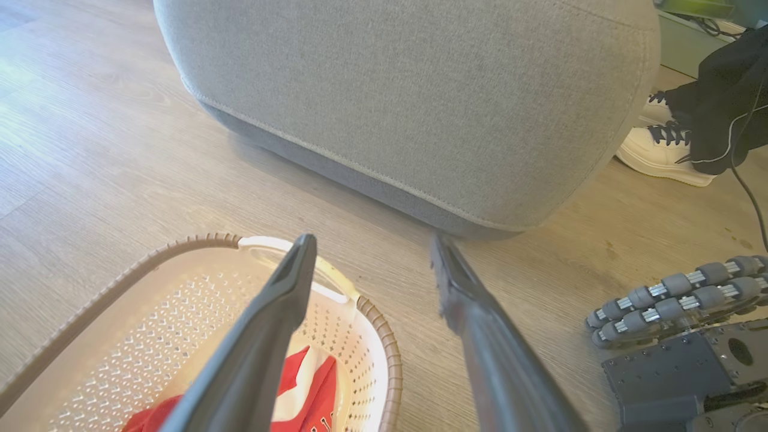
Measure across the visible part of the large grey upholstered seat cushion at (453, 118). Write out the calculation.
Physical span ≈ 52.2 cm
Edges: (214, 118), (636, 118)
Span in the image = 636 - 214 = 422 px
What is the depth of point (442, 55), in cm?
24.6
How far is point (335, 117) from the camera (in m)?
0.336
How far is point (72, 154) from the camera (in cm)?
47.6
